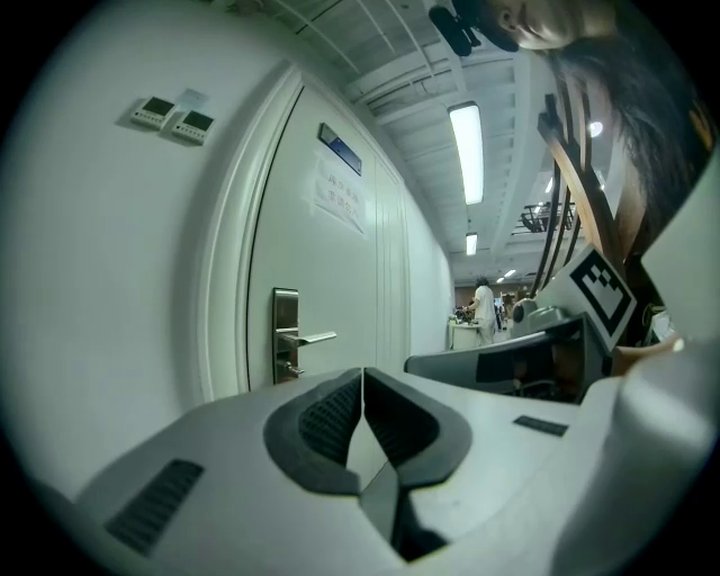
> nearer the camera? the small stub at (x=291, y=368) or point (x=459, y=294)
small stub at (x=291, y=368)
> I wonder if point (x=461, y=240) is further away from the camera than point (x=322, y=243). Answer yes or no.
Yes.
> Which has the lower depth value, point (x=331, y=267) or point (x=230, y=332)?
point (x=230, y=332)
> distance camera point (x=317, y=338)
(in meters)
0.407
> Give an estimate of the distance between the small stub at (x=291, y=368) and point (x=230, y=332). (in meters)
0.179
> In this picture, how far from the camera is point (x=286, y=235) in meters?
0.419
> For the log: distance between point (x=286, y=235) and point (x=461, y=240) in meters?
3.741
